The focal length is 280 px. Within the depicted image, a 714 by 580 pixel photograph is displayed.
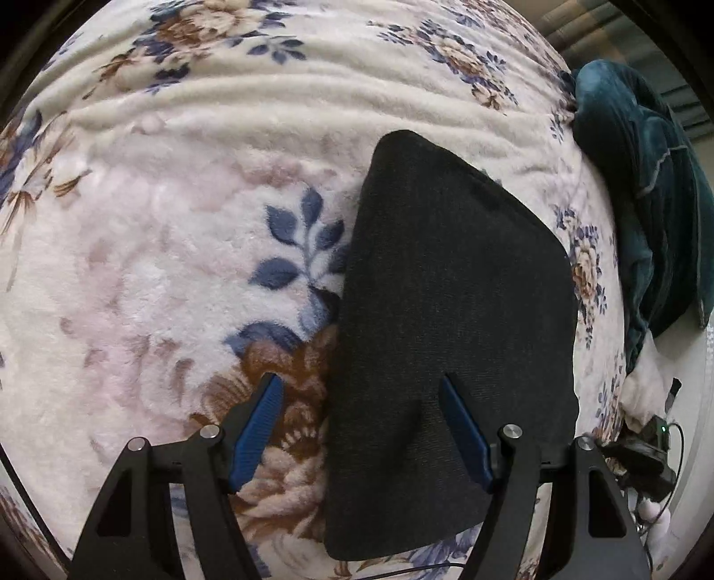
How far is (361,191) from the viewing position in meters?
0.15

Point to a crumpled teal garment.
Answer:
(647, 201)

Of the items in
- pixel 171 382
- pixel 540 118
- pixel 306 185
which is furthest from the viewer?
pixel 540 118

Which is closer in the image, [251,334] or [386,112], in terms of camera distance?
[251,334]

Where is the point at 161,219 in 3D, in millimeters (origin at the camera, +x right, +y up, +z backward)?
(-112, 46, -120)

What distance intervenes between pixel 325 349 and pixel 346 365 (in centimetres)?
2.3

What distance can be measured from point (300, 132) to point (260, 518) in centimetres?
25.4

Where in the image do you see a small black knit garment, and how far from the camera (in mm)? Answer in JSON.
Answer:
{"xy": [451, 321], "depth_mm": 151}

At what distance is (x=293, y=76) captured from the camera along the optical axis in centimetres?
15.3

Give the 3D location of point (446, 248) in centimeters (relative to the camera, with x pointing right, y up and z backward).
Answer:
(5.1, 3.0, -15.4)

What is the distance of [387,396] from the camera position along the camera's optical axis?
0.13m

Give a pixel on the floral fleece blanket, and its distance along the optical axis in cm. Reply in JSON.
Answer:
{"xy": [179, 223], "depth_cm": 12.5}

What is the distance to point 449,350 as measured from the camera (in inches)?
5.83

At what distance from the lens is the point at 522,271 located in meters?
0.18

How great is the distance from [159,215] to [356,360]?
137 mm

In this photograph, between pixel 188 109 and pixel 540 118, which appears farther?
pixel 540 118

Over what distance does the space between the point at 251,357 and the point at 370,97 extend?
0.21m

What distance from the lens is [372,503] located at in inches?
4.77

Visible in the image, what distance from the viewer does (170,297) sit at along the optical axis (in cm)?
12.1

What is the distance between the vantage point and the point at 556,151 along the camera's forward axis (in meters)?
0.30
